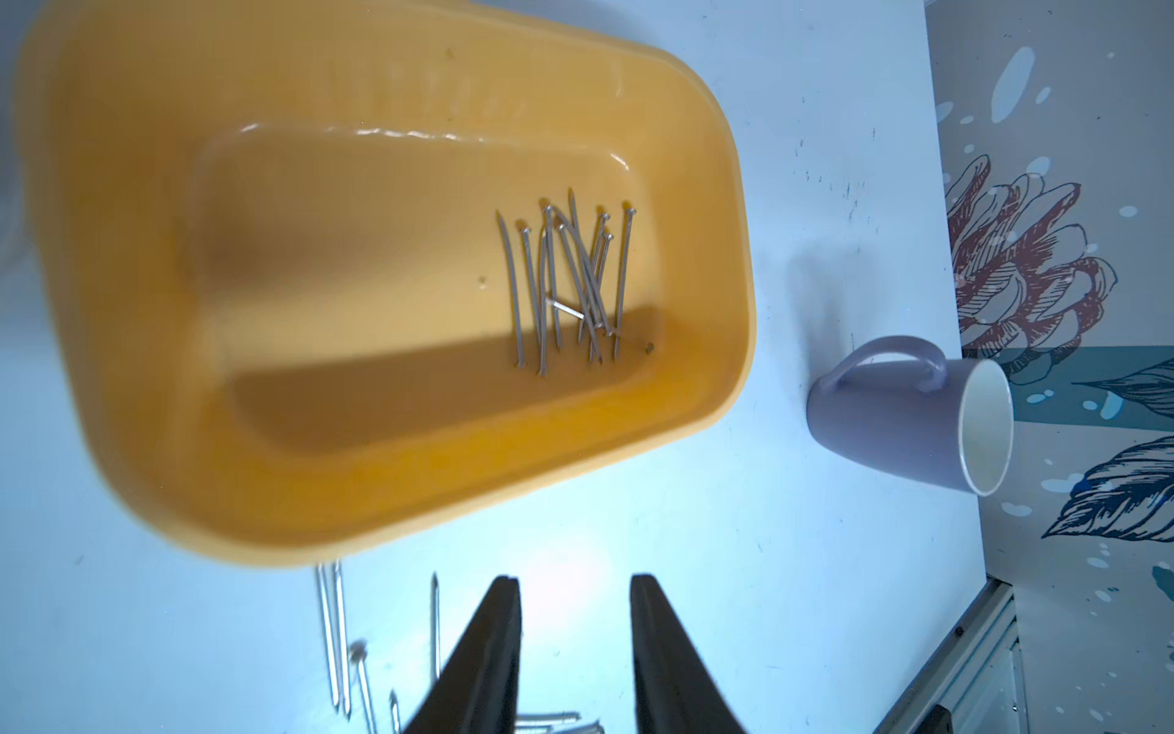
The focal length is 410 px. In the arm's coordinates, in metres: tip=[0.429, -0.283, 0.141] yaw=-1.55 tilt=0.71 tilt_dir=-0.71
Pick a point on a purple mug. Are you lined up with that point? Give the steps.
Purple mug: pixel (890, 413)
Where the gripper would land if it went straight down: (457, 478)
Gap right in the picture ≈ 0.270 m
Gap up in the picture ≈ 0.022 m
Picture right, in the arm's axes = (cos(yaw), sin(yaw)) = (cos(-1.55), sin(-1.55)) = (0.021, -1.000)
Picture up, in the arm's axes = (-sin(yaw), cos(yaw)) = (1.000, 0.021)
Move = gap right × picture right + gap up × picture up = 0.270 × (0.021, -1.000) + 0.022 × (1.000, 0.021) = (0.028, -0.270) m
Target = tip + move = (0.429, -0.283) + (0.028, -0.270) = (0.457, -0.553) m
Length of the move = √(0.028² + (-0.270)²) = 0.271 m
Lined up (within 0.02 m)? 0.271 ≥ 0.02, so no
